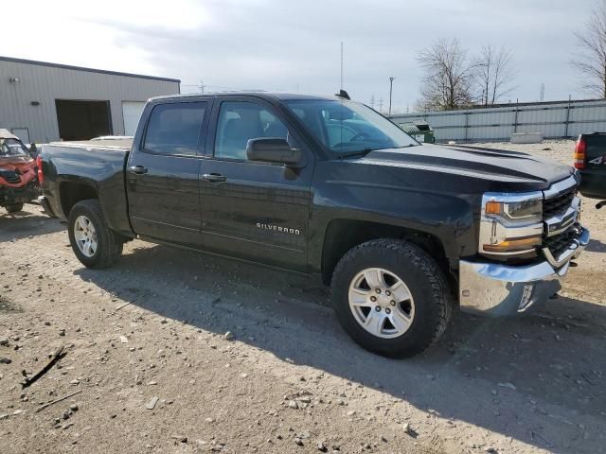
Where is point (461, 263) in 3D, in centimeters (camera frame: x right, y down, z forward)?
(102, 24, 307)

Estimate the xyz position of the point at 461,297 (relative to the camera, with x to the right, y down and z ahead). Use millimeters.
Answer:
(1040, 463, 3119)

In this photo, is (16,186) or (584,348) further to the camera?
(16,186)

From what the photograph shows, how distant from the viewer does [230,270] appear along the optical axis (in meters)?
5.48

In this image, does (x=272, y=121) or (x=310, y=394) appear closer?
(x=310, y=394)

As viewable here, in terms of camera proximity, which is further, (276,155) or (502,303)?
(276,155)

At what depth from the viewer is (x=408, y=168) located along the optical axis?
129 inches

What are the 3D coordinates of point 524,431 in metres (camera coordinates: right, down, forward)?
(1.25, 1.16, 2.68)

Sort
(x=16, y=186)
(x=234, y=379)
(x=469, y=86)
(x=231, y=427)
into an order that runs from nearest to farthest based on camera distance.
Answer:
(x=231, y=427) < (x=234, y=379) < (x=16, y=186) < (x=469, y=86)

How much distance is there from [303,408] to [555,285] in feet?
6.12

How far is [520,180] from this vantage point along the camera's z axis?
303cm

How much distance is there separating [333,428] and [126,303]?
2740 millimetres

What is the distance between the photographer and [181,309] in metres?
4.46

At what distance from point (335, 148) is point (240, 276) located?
7.02 ft

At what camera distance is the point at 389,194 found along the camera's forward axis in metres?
3.29

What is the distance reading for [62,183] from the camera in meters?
5.77

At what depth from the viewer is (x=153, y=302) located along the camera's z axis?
4668 mm

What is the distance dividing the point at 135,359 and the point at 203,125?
214 cm

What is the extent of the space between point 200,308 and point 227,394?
1493 millimetres

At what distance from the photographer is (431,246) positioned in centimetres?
347

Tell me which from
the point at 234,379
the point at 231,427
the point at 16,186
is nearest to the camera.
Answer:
the point at 231,427

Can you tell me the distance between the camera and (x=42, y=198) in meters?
6.09

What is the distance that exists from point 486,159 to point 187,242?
2.82m
